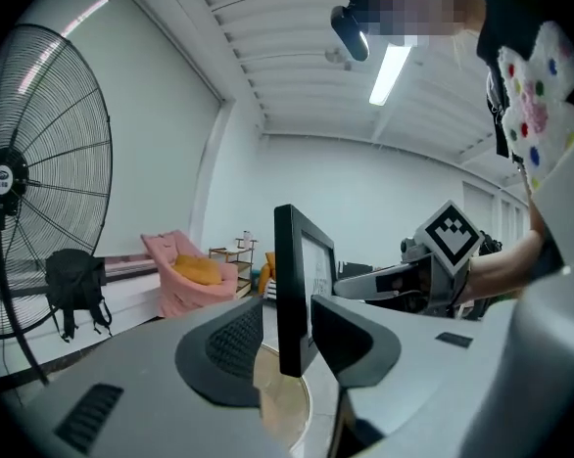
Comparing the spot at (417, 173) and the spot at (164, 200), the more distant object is the spot at (417, 173).
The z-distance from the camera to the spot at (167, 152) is 1.0 m.
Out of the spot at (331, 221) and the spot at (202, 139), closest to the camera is the spot at (202, 139).
